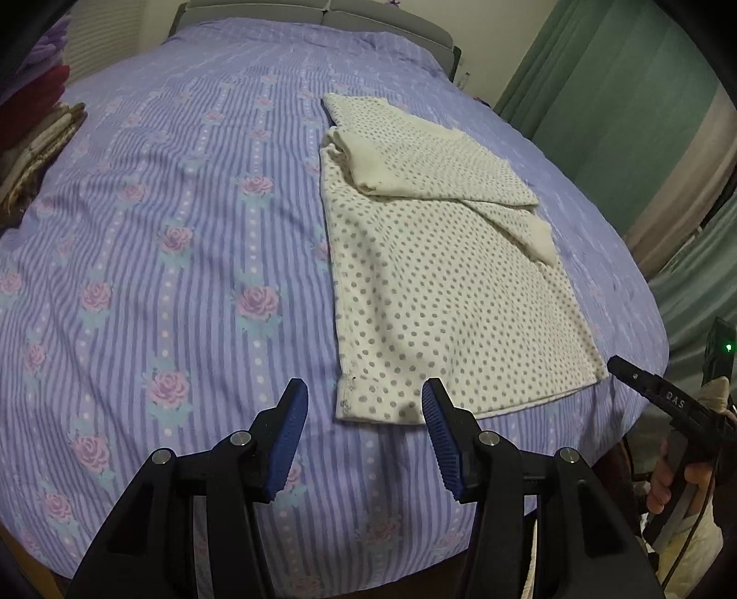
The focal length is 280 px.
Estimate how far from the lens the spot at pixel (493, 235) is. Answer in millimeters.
The camera is 239 millimeters from the spot at pixel (493, 235).

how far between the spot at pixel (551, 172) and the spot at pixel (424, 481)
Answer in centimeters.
Estimated: 74.9 centimeters.

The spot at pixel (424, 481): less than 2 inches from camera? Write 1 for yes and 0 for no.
0

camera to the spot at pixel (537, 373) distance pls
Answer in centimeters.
Close to 18.2 centimeters.

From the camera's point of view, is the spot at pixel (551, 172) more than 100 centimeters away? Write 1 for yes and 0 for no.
0

